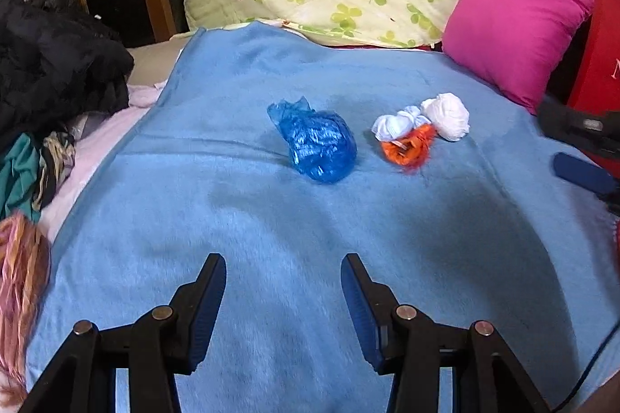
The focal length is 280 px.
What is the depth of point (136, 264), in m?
0.224
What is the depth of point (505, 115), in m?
0.333
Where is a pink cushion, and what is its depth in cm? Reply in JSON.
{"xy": [483, 37], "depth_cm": 40.1}
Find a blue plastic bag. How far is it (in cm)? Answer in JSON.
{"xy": [323, 147], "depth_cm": 24.9}
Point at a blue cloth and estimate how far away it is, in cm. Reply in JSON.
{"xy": [480, 234], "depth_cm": 19.4}
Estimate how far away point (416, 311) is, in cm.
7.3
